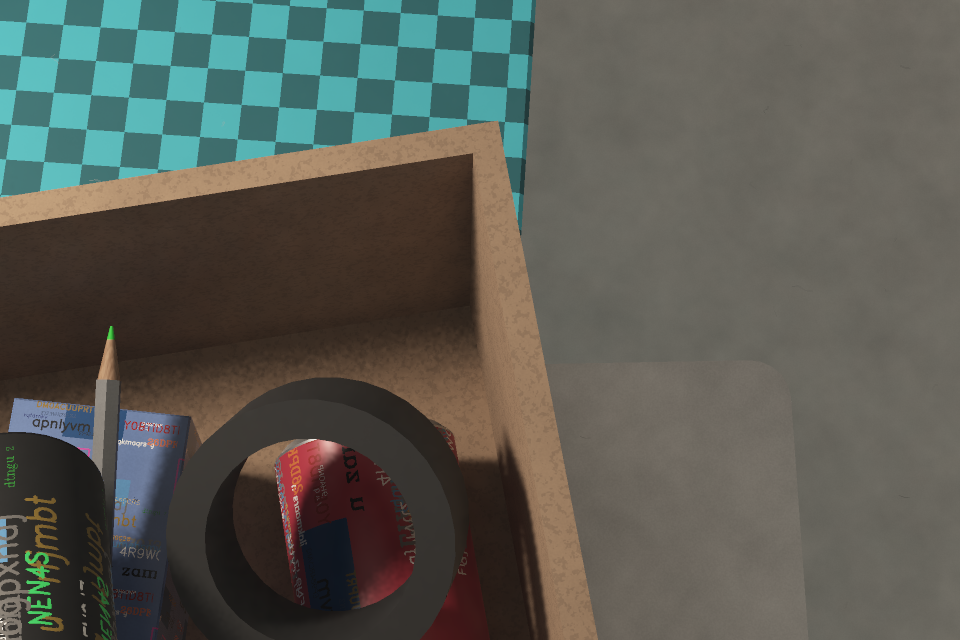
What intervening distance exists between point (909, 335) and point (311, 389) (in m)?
0.89

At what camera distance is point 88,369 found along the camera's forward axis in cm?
94.5

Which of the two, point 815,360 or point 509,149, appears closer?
point 509,149

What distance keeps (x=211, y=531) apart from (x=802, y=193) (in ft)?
3.03

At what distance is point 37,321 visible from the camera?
88.4cm

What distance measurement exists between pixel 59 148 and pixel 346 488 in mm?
235

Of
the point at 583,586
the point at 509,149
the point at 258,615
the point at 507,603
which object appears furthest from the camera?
the point at 509,149

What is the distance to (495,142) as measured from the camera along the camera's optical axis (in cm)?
80.0

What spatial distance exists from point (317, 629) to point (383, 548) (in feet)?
0.16

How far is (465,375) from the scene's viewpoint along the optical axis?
94.6cm

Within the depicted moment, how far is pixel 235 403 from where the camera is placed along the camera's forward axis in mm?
941

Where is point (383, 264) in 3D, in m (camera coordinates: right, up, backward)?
(-0.039, 0.023, -0.891)

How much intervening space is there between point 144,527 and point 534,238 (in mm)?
810

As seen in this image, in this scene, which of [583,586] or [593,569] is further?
[593,569]

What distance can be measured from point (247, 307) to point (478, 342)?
101mm

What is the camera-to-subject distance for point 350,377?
3.102 ft

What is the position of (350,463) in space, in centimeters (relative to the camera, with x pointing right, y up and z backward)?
(-5.1, -5.6, -85.7)

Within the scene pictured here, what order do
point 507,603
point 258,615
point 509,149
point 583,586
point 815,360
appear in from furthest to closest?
1. point 815,360
2. point 509,149
3. point 507,603
4. point 258,615
5. point 583,586

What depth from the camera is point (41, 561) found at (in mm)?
733

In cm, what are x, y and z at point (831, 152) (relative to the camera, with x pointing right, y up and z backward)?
(26.4, 12.6, -164.9)

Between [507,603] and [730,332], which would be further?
[730,332]

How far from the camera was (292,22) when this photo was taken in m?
1.00

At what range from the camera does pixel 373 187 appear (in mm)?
813
